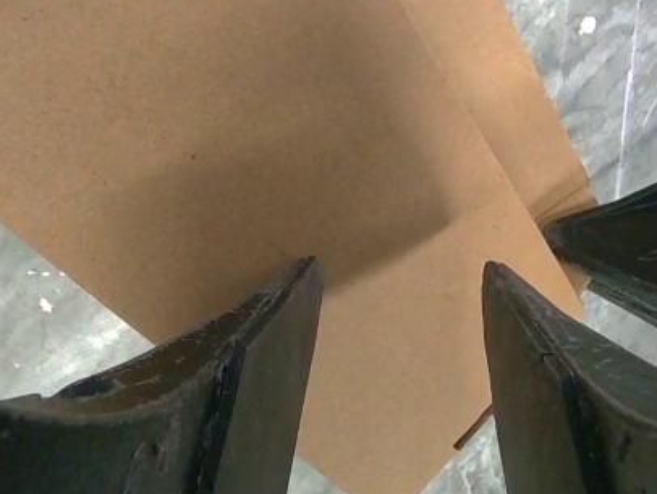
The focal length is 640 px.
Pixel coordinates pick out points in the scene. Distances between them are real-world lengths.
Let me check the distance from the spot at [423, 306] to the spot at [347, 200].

4.0 cm

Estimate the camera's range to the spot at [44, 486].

5.1 cm

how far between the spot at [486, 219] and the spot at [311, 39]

6.9 cm

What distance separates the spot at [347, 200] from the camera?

15.2 cm

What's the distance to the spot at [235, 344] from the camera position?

9.9 cm

